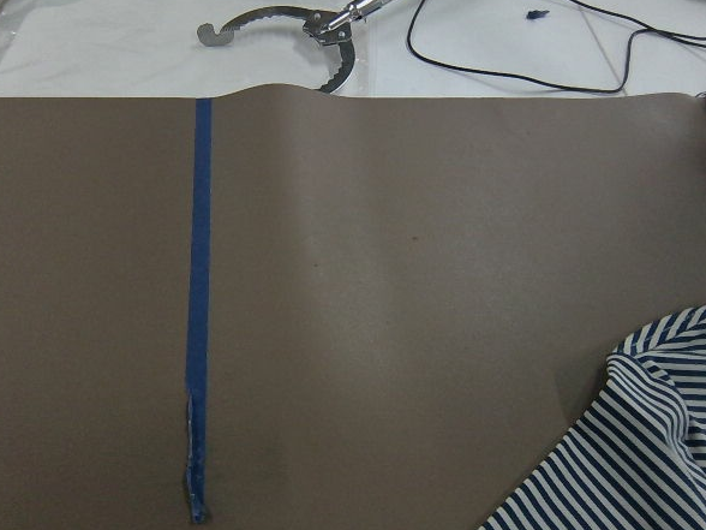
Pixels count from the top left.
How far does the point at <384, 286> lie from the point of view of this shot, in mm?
305
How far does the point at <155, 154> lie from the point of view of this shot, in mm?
338
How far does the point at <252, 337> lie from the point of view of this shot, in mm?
281
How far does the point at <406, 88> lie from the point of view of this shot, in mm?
553
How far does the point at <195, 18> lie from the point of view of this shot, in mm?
564
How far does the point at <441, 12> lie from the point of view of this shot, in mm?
624
